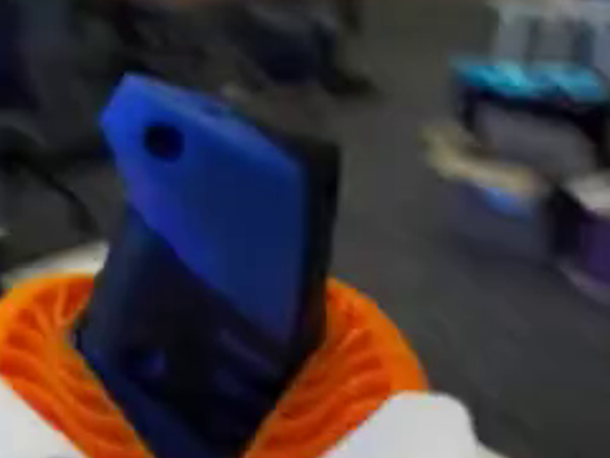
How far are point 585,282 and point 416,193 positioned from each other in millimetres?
998

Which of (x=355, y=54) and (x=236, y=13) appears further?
(x=355, y=54)

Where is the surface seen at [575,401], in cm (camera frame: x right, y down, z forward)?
(72.7, 47.1, 263.3)

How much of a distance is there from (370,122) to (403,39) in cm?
212.1

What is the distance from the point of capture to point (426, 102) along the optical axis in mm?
5429

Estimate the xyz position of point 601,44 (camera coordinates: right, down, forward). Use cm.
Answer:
(111.3, -70.5, 372.1)

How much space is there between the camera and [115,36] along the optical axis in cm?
503.6

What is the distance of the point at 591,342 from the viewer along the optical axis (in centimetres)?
293.6

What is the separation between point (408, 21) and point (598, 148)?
4.10 meters

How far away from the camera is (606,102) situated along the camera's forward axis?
346.8cm

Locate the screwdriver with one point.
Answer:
[213, 259]

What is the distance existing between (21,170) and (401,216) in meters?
1.59

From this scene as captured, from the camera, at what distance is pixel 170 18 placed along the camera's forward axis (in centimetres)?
499.8

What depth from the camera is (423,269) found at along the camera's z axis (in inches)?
133.65

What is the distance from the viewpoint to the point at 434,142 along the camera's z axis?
3699 millimetres

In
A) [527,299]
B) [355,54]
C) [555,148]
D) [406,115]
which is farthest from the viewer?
[355,54]

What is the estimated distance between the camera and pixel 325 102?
5.46 metres

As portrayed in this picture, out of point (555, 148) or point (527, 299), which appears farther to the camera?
point (555, 148)
